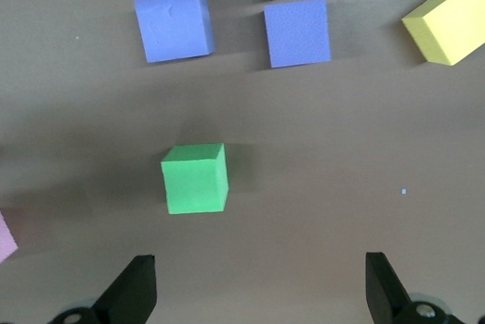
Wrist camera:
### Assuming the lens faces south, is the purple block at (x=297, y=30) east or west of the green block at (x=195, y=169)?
west

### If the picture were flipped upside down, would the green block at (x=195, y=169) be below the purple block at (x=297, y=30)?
no

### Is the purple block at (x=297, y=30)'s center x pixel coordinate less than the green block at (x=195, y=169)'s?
no

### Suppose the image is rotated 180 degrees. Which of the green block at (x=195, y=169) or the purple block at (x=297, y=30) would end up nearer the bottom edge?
the purple block

